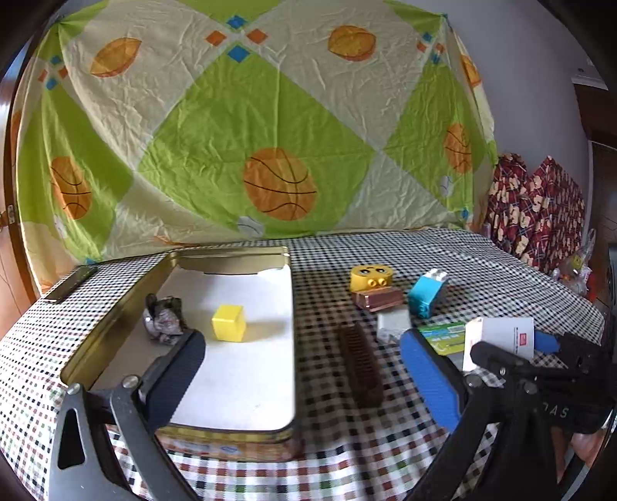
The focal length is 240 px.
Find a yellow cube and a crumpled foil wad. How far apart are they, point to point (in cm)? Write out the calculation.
Yellow cube: pixel (228, 323), depth ≈ 21.6 cm
Crumpled foil wad: pixel (164, 320), depth ≈ 20.5 cm
Gap in the image plane ≈ 6.8 cm
Depth gap = 21.6 − 20.5 = 1.1 cm
Distance = √(gap in the image plane² + depth gap²) = √(6.8² + 1.1²) = 6.9 cm
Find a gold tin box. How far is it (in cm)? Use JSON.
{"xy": [116, 308], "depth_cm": 19.8}
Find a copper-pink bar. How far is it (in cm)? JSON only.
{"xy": [380, 299], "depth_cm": 23.5}
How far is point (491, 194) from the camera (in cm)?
64.2
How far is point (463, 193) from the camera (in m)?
0.587
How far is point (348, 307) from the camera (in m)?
0.294
